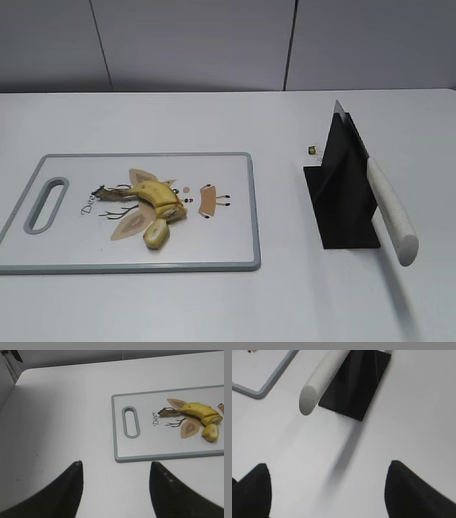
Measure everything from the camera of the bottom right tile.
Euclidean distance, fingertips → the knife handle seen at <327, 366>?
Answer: 16.5cm.
